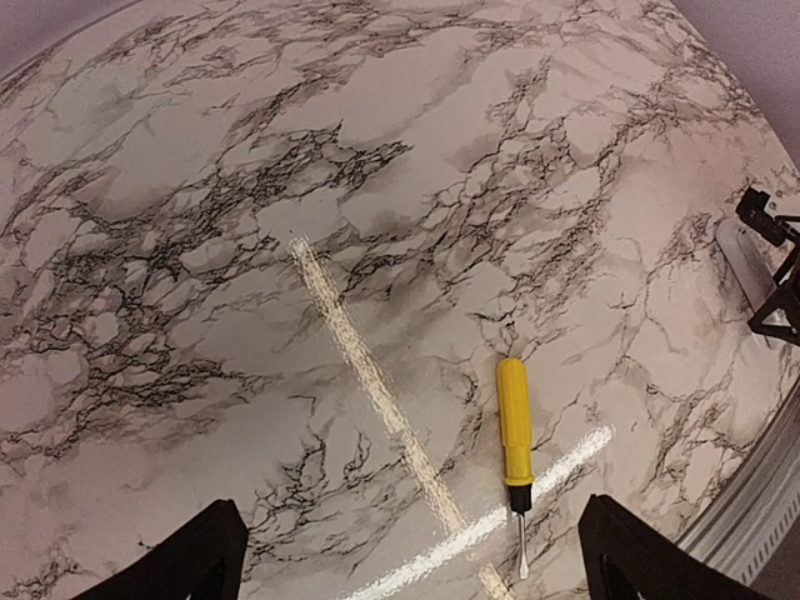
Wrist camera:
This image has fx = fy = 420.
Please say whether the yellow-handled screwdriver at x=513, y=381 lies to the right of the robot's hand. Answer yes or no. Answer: yes
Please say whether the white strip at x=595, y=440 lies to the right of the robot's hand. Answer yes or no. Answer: yes
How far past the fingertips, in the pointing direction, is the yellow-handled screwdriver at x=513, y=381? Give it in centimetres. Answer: 15.3 centimetres
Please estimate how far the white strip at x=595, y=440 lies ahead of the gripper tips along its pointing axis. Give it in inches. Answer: 5.8 inches
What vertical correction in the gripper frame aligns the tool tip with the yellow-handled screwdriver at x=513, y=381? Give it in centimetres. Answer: 6.0 centimetres down
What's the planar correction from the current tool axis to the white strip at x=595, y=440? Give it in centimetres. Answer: 13.2 centimetres right and 11.0 centimetres down
